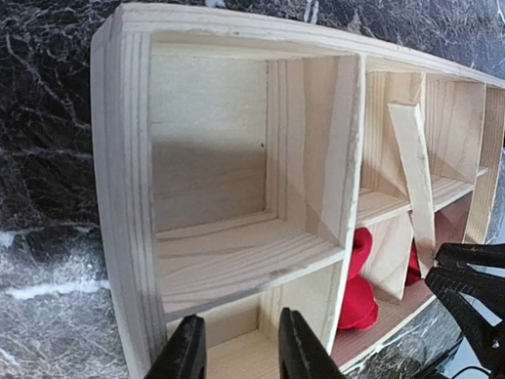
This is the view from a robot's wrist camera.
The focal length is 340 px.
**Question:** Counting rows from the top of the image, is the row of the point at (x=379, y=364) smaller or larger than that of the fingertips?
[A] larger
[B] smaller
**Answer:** A

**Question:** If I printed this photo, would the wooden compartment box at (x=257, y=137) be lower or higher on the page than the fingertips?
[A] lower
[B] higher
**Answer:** B

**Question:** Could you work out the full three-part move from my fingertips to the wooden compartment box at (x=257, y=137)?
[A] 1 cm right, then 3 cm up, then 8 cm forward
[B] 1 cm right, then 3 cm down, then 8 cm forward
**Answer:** A

